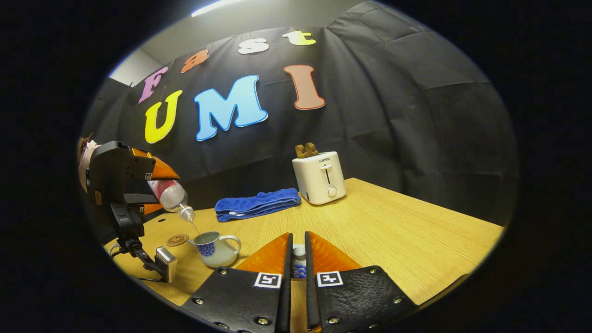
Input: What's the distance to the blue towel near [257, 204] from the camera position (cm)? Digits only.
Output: 49.0
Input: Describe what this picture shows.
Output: A gripper with orange-sided fingers faces a wooden table holding a white toaster with bread, a folded blue towel and a small pitcher, with colorful letters on a black cloth backdrop behind.
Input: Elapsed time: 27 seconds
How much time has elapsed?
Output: 27 seconds
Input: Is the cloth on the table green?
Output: No, it's blue.
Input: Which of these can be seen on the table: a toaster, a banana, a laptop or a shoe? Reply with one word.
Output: Toaster
